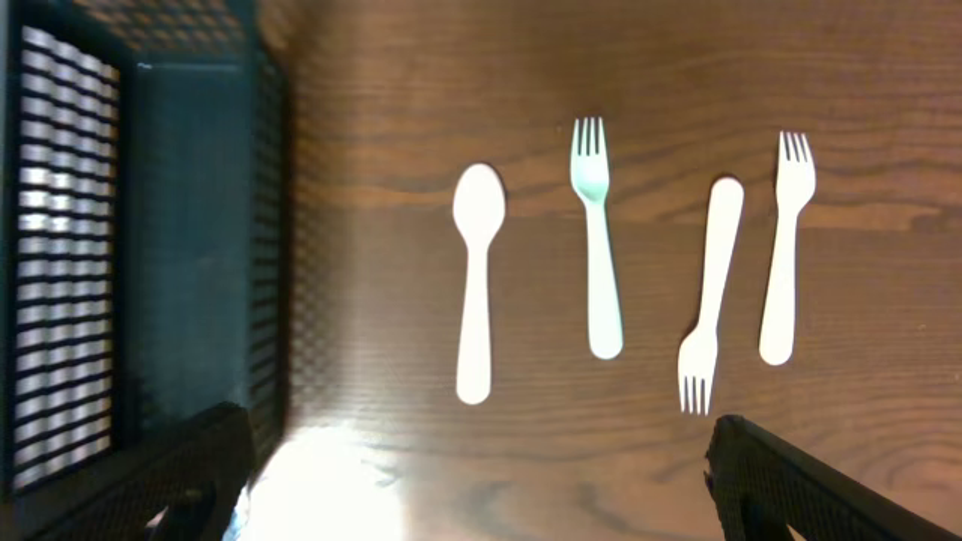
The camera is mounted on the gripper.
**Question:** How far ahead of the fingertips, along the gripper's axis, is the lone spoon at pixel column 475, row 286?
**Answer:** Roughly 22 cm.

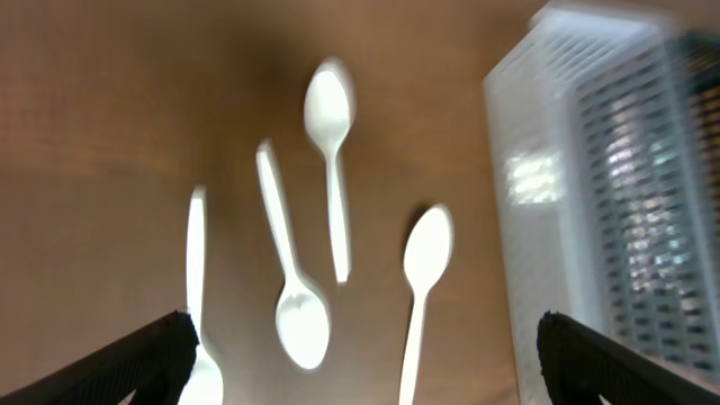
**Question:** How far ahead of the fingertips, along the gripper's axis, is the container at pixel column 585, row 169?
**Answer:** Roughly 27 cm.

